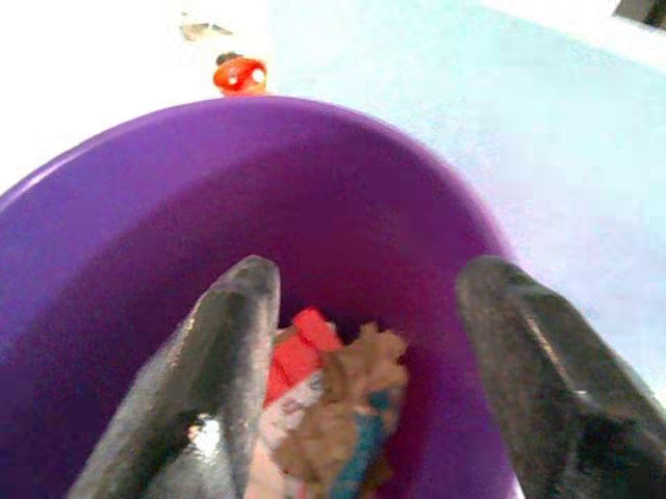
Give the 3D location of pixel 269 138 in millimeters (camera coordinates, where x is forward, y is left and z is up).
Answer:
(276, 42, 69)

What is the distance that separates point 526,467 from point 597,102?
0.643 feet

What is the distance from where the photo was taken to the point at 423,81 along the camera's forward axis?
268 mm

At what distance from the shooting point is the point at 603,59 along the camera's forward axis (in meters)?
0.192

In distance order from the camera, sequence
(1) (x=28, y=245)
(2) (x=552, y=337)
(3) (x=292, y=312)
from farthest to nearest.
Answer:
(3) (x=292, y=312)
(1) (x=28, y=245)
(2) (x=552, y=337)

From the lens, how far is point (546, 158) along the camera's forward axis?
0.237 metres

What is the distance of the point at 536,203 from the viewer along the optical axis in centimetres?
25.8

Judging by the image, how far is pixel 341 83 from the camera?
0.317 meters

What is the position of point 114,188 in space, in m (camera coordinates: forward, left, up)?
(0.267, 0.138, 0.036)

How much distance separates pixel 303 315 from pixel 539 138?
0.265 metres

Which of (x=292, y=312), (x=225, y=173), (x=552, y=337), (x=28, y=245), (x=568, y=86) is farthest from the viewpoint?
(x=292, y=312)

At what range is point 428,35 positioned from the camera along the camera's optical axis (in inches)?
9.76

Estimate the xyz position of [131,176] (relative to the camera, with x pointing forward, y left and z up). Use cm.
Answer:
(26.9, 12.9, 4.4)

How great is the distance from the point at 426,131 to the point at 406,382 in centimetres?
18.1

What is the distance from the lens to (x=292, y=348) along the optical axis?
0.405m

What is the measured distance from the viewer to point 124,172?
0.265 metres

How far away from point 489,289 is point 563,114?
0.581 feet

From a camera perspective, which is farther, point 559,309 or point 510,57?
point 510,57

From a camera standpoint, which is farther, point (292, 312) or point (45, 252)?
point (292, 312)

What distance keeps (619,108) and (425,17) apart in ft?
0.377

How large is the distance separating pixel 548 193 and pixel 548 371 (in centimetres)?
21.4

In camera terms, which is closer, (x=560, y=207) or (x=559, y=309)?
(x=559, y=309)

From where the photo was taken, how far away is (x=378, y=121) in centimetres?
24.2
